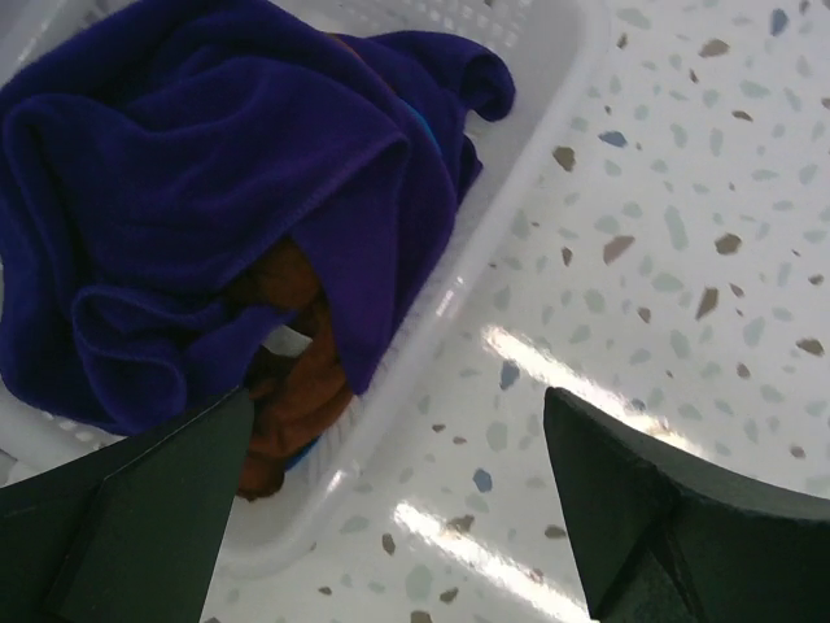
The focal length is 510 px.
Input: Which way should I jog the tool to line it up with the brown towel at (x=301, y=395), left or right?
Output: left
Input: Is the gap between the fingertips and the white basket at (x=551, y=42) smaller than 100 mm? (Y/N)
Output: N.
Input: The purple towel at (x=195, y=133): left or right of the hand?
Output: left
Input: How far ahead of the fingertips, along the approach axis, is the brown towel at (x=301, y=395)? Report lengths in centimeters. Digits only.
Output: 7.0
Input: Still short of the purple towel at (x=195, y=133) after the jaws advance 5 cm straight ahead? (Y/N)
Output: Y.
